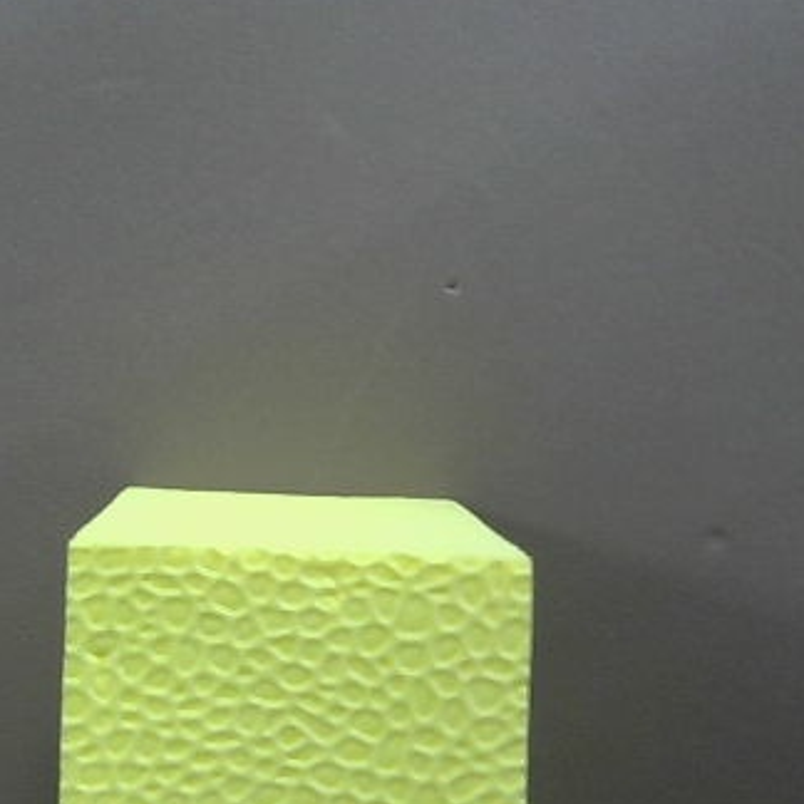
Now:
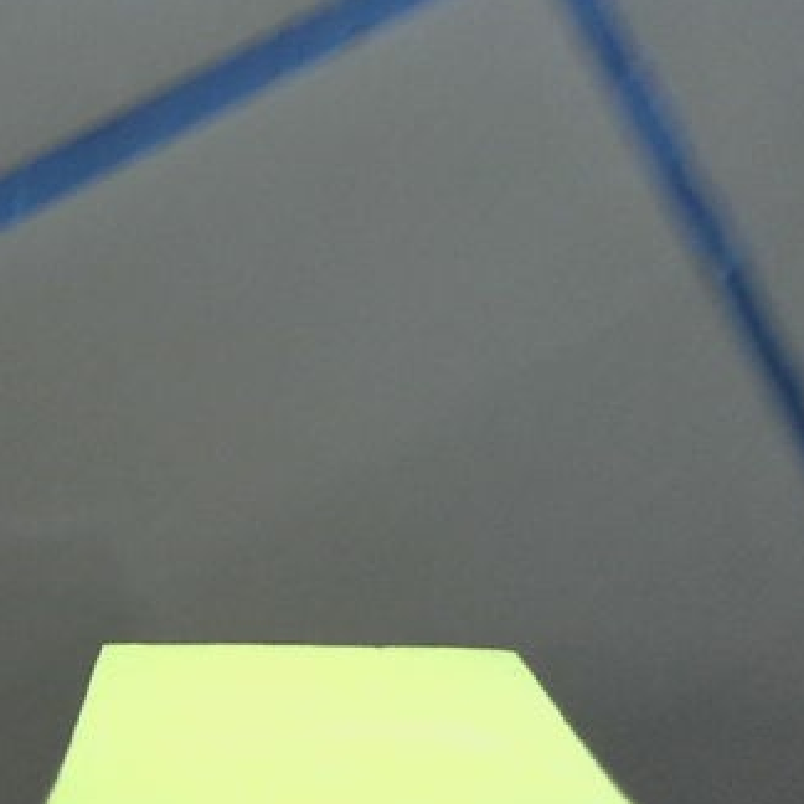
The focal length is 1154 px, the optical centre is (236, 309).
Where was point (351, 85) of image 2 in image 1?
out of view
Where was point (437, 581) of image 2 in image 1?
out of view
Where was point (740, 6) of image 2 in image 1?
out of view
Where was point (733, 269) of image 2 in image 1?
out of view
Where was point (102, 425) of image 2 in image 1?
out of view
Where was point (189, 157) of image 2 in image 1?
out of view
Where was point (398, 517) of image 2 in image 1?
out of view
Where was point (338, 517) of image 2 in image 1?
out of view
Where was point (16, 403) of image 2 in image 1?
out of view
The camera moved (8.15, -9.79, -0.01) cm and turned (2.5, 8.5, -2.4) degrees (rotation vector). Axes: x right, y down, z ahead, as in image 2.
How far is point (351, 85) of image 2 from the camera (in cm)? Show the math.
Same point in image 1: out of view, so can't triangulate
Depth by eye: about 24.0 cm
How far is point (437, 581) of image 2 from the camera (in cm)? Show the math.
Same point in image 1: out of view, so can't triangulate
Depth by eye: about 23.3 cm
